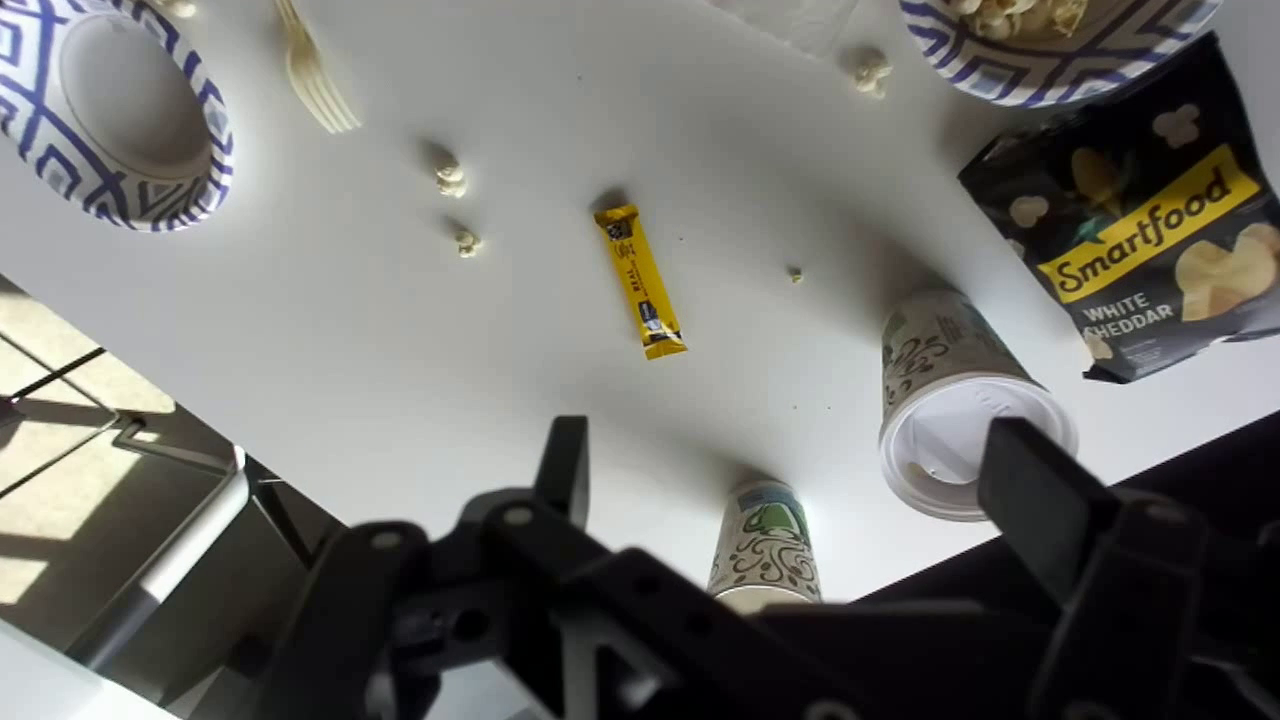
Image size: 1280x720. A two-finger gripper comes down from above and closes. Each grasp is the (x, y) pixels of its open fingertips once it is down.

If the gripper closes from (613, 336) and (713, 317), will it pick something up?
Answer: Yes

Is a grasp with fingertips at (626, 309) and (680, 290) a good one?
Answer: Yes

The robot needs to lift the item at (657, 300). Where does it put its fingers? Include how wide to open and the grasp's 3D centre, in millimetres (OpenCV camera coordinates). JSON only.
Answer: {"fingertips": [[612, 289], [679, 271]], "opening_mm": 46, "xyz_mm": [0, -53, 473]}

